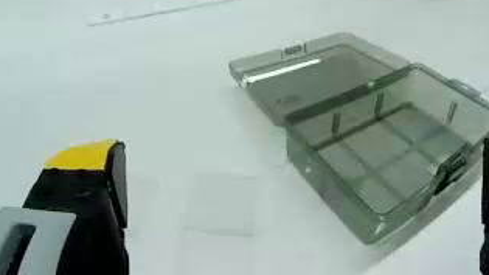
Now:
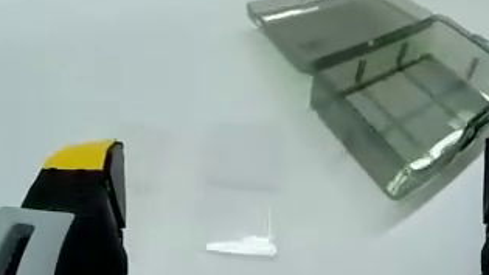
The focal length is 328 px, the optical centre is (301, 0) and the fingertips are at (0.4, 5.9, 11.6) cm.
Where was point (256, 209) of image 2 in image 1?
[236, 253]
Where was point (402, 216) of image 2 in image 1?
[376, 260]
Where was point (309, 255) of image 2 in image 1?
out of view
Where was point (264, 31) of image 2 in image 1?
[245, 89]
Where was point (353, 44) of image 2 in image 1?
[328, 97]
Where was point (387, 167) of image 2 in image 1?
[359, 215]
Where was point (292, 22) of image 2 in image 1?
[272, 79]
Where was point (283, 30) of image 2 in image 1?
[262, 86]
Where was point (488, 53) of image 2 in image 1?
[466, 97]
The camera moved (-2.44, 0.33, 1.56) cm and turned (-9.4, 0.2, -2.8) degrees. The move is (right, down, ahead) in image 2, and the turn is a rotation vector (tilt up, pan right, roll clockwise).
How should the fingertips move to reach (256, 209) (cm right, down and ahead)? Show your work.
Match in image 1: (236, 253)
Lens distortion: too large to triangulate
Depth ≈ 17.7 cm
Right of the camera ≈ -2.9 cm
Down from the camera ≈ 13.3 cm
Offset = (right, down, depth) - fingertips = (-2.9, 13.3, 17.7) - (0.4, 5.9, 11.6) = (-3.3, 7.4, 6.1) cm
If I closed now, would that point be between the fingertips? no
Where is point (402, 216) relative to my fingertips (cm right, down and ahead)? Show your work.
Match in image 1: (376, 260)
Lens distortion: too large to triangulate
Depth ≈ 17.5 cm
Right of the camera ≈ 6.7 cm
Down from the camera ≈ 14.3 cm
Offset = (right, down, depth) - fingertips = (6.7, 14.3, 17.5) - (0.4, 5.9, 11.6) = (6.3, 8.4, 5.9) cm
If I closed now, would that point be between the fingertips? no
